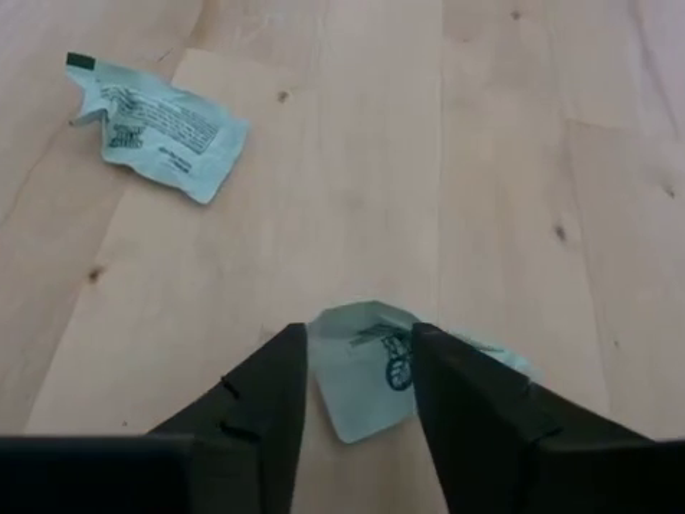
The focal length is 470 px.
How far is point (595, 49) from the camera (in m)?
0.196
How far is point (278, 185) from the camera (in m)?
0.142
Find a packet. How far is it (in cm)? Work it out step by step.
Position in the image: (173, 136)
Edge pixels: (84, 98), (234, 164)
Size in pixels = sqrt((234 - 84)**2 + (164 - 98)**2) = 164 px
Physical size ~ 4.6 cm
Distance = focal length * physical size / size in pixels = 470 * 4.6 / 164 = 13.2 cm
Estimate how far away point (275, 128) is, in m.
0.152
